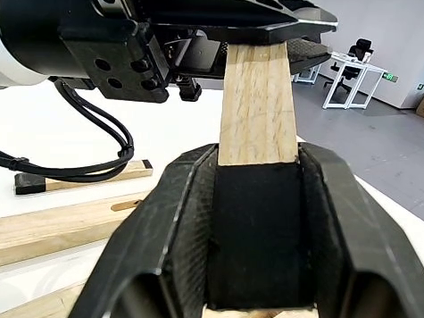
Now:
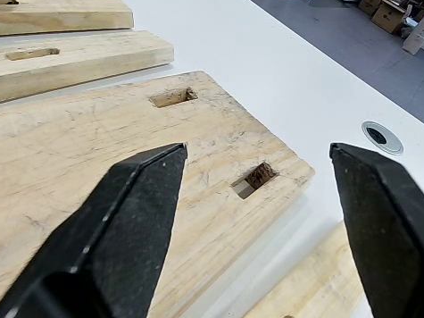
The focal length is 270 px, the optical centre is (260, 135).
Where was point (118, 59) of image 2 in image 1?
hidden
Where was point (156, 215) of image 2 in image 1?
on the gripper
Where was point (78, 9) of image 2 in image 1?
hidden
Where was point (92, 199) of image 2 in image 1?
on the gripper
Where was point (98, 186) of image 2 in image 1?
on the gripper
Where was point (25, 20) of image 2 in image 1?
hidden
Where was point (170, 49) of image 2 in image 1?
hidden
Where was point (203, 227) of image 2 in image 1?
out of view
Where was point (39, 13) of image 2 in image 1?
hidden
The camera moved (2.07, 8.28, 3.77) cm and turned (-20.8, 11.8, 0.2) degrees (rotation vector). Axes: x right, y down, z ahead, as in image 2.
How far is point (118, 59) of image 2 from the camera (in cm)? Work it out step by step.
In image 1: hidden, so can't triangulate
Estimated depth ≈ 22.7 cm
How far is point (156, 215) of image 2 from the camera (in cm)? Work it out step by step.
In image 1: it moves with the camera, so can't triangulate
Estimated depth ≈ 7.7 cm
